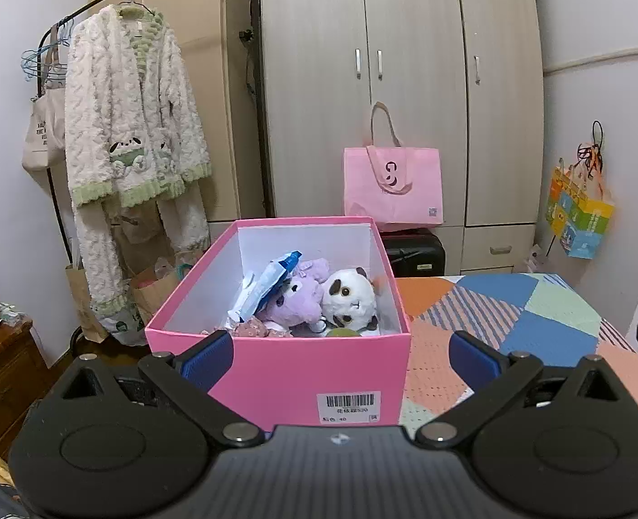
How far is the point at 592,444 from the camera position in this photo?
4.1 cm

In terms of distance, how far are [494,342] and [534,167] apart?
3.537 ft

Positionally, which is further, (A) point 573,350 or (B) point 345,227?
(B) point 345,227

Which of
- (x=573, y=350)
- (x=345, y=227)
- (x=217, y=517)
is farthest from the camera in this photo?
(x=345, y=227)

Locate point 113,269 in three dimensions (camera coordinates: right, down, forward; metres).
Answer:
(-0.616, 0.031, 0.876)

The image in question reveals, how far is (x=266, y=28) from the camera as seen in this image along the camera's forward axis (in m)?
0.949

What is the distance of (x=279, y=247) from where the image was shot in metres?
0.508

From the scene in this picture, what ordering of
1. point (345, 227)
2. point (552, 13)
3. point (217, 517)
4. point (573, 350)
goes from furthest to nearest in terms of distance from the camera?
point (552, 13)
point (345, 227)
point (573, 350)
point (217, 517)

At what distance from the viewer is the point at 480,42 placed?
0.930m

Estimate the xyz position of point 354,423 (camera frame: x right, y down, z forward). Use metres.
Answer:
(0.028, 0.139, 0.262)

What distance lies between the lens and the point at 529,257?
119.2 centimetres

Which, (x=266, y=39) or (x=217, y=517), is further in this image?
(x=266, y=39)

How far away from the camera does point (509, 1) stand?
840 mm

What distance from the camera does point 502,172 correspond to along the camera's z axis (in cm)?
112.0

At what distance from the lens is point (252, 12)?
1.068 meters

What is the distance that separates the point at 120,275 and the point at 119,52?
676 millimetres

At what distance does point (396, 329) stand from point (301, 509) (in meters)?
0.249

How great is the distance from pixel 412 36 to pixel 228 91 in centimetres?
70.4

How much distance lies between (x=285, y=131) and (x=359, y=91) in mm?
283

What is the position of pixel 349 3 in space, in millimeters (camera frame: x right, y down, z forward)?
(91, -869, 904)

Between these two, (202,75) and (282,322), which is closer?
(282,322)

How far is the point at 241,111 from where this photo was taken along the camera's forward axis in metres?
1.263

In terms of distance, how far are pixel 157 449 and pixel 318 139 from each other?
3.728ft
